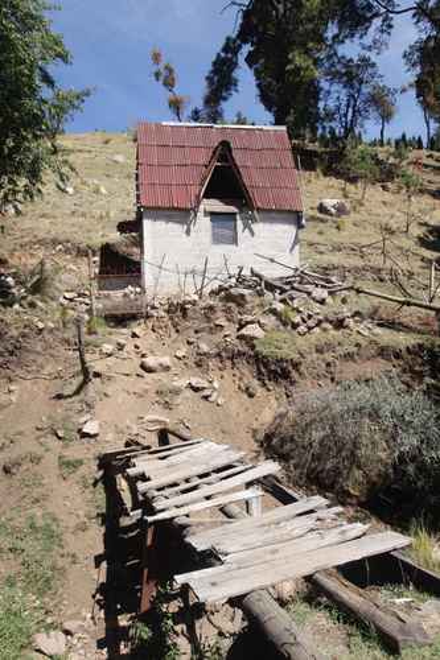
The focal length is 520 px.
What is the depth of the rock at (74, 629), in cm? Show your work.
Edge pixels: (62, 628), (83, 628)
Actual size ≈ 31.5 cm
Size in pixels = 83 − 62 = 21 px
Distance = focal length × actual size ÷ size in pixels = 520 × 31.5 ÷ 21 = 780.0 cm
